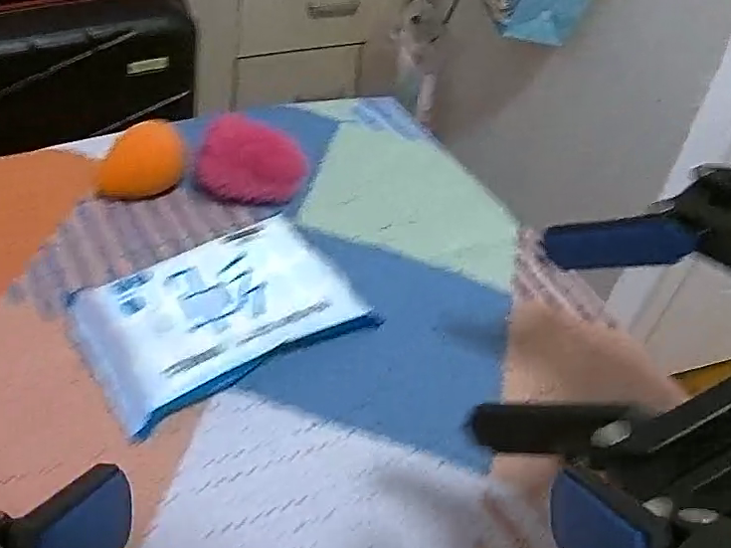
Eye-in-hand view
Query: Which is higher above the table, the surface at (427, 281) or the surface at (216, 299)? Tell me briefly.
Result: Of the surface at (427, 281) and the surface at (216, 299), the surface at (216, 299) is higher.
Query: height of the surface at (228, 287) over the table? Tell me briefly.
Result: Measured up from the table, the surface at (228, 287) is at 2.1 cm.
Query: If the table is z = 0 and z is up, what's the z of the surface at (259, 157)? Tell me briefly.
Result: Measured up from the table, the surface at (259, 157) is at 3.3 cm.
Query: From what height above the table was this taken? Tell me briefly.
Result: The lens's height over the table is 25.7 cm.
